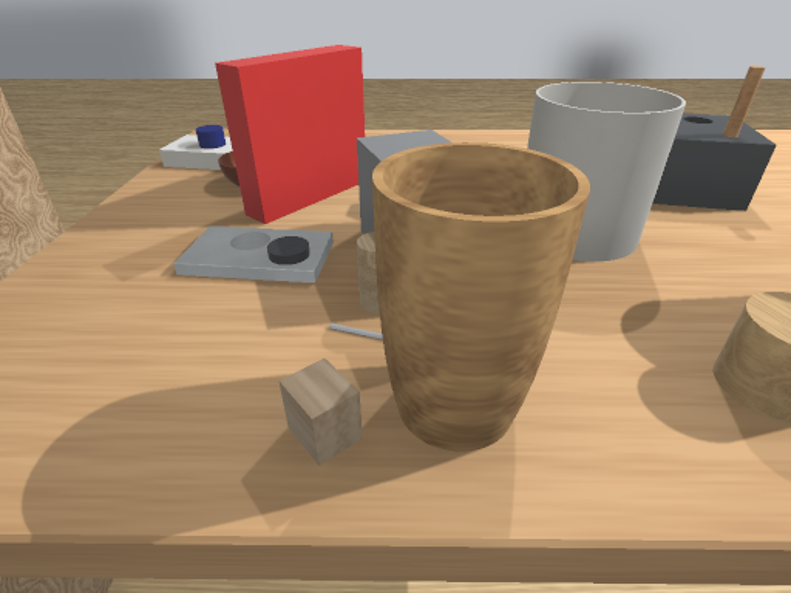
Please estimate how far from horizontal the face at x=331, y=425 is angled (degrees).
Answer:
90
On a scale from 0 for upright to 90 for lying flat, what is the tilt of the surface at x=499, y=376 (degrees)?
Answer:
4
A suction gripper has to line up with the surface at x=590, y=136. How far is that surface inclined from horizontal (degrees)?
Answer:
90
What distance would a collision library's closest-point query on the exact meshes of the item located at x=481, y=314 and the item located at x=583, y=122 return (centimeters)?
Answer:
12.4
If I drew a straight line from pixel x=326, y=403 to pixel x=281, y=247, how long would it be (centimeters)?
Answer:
15.3
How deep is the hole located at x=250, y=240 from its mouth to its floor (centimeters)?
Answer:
0.7
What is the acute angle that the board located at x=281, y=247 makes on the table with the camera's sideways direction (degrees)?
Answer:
6
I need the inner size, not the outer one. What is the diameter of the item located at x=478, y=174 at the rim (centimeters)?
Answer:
6.3
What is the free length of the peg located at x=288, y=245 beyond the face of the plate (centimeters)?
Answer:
0.7
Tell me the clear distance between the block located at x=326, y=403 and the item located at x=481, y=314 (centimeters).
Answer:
1.4
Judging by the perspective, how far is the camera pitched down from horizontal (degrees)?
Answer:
35
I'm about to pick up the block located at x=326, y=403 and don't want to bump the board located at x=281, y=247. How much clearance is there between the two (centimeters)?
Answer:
10.3
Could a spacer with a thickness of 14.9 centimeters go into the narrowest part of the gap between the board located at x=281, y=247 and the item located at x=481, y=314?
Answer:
No
